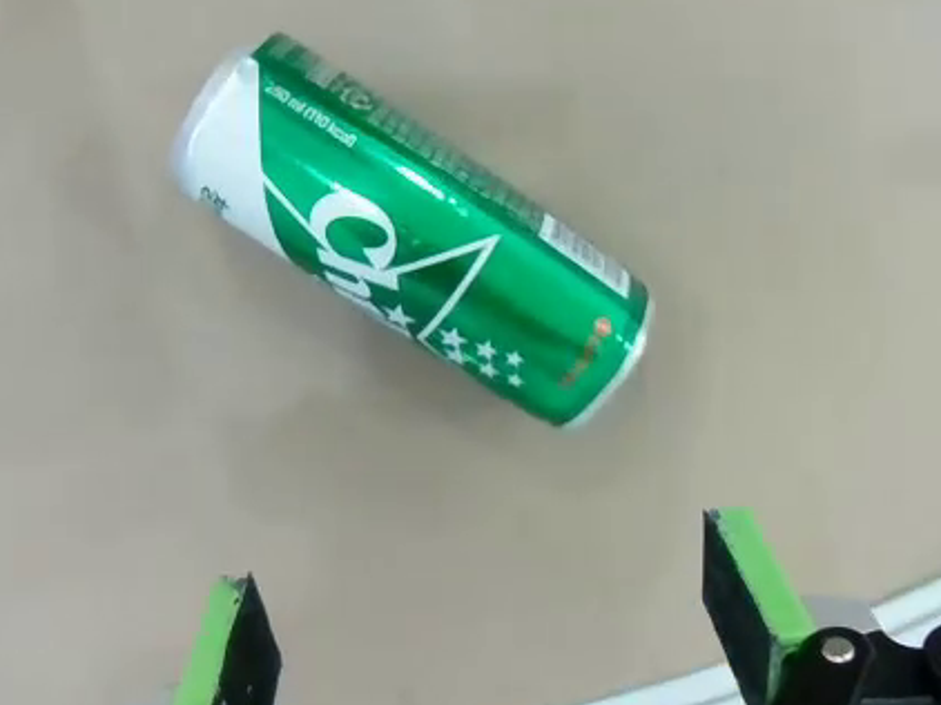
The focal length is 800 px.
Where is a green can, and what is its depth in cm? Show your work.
Pixel: (409, 233)
Edges: (202, 92), (627, 376)
Span in the image = √((627 - 202)² + (376 - 92)²) = 511 px
True span ≈ 13.8 cm
Depth = focal length × true span / span in the image = 800 × 13.8 / 511 = 21.6 cm
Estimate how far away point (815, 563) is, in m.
0.309
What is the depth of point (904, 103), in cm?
26.9
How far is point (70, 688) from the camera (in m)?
0.291
